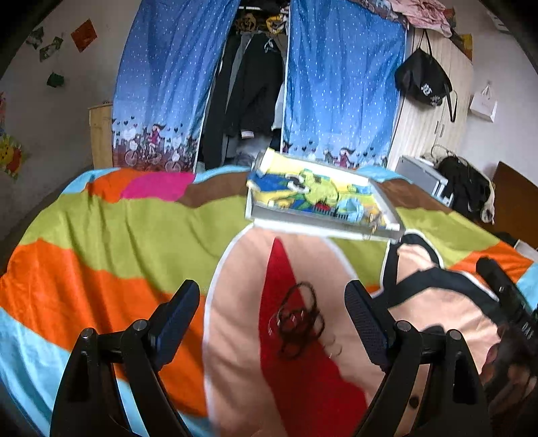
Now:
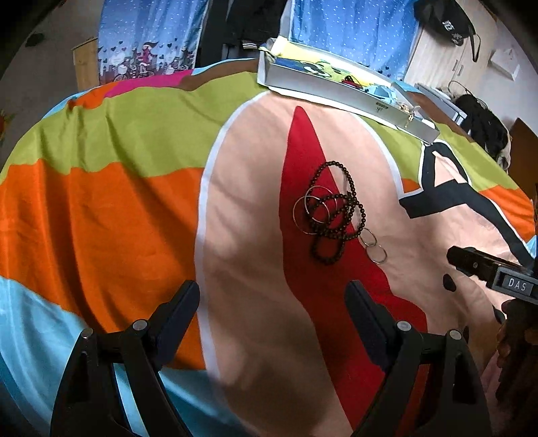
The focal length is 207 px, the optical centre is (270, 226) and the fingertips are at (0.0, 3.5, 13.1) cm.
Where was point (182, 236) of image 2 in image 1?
[193, 340]
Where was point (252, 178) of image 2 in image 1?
[239, 302]
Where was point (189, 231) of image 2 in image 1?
[197, 337]
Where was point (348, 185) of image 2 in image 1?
[313, 300]
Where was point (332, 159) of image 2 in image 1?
[301, 280]
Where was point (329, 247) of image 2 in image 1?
[293, 348]
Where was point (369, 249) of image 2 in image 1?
[327, 346]
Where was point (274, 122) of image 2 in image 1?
[257, 256]
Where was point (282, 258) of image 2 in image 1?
[260, 359]
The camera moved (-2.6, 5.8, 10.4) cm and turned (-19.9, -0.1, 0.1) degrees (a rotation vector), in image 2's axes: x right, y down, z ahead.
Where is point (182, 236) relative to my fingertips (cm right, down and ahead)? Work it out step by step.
Same point in image 1: (193, 340)
Lens distortion: too large to triangulate
Estimated depth ≈ 17.0 cm
Right of the camera ≈ -7.8 cm
Down from the camera ≈ 0.9 cm
Offset = (right, down, depth) - fingertips = (-7.8, 0.9, 17.0) - (0.0, 3.5, 13.1) = (-7.8, -2.6, 3.9) cm
Would closing now pinch that exact spot? no
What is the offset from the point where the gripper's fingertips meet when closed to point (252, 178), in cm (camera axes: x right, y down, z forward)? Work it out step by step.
Same point in image 1: (239, 302)
Lens distortion: too large to triangulate
Estimated depth ≈ 20.9 cm
Right of the camera ≈ -1.9 cm
Down from the camera ≈ -5.0 cm
Offset = (right, down, depth) - fingertips = (-1.9, -5.0, 20.9) - (0.0, 3.5, 13.1) = (-1.9, -8.5, 7.8) cm
Would closing now pinch that exact spot? no
